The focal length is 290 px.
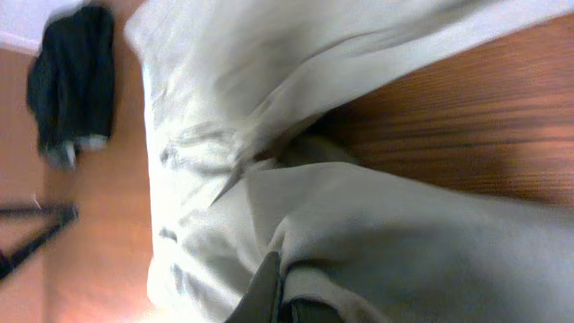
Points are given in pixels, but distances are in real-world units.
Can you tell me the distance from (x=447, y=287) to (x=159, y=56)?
439 mm

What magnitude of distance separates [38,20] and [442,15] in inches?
33.64

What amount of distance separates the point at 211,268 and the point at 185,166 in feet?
0.438

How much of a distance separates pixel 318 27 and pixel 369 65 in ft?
0.216

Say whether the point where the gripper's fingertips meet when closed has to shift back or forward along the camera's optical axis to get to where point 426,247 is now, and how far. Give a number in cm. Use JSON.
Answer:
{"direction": "forward", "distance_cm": 9.5}

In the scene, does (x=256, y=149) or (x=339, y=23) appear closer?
(x=339, y=23)

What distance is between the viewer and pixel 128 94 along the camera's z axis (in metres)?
0.500

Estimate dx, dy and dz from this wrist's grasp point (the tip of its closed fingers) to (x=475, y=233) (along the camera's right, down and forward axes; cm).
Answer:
(12.2, 1.2, 8.9)

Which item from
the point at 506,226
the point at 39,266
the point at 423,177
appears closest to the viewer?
the point at 506,226

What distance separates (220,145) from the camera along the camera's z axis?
337 mm

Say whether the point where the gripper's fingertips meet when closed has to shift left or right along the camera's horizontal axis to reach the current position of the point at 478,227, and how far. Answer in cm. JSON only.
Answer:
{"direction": "right", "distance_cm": 12.4}

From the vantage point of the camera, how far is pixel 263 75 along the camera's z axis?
0.303 metres

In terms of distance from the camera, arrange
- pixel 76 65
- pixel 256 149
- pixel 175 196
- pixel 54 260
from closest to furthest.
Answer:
1. pixel 256 149
2. pixel 175 196
3. pixel 76 65
4. pixel 54 260

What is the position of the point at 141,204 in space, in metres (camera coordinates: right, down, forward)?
(-0.229, 0.070, 0.464)

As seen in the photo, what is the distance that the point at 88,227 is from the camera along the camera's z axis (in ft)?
1.951

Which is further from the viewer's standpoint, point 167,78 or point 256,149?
point 167,78

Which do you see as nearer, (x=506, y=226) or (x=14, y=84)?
(x=506, y=226)

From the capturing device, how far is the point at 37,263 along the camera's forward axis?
0.782 metres

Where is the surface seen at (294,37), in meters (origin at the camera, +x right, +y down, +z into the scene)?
(0.010, -0.119, 0.280)

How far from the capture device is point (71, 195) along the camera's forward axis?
2.159 ft

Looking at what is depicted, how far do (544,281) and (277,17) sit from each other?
0.291m

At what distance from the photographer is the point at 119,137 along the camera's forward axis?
51.7 centimetres

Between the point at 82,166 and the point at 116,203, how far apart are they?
17.9 centimetres

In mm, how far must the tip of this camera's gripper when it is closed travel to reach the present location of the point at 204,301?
293

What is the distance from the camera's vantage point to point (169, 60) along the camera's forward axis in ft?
1.321

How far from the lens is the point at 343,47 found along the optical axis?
245 millimetres

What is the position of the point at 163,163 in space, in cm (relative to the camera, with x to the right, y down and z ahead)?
(-17.2, 0.5, 41.4)
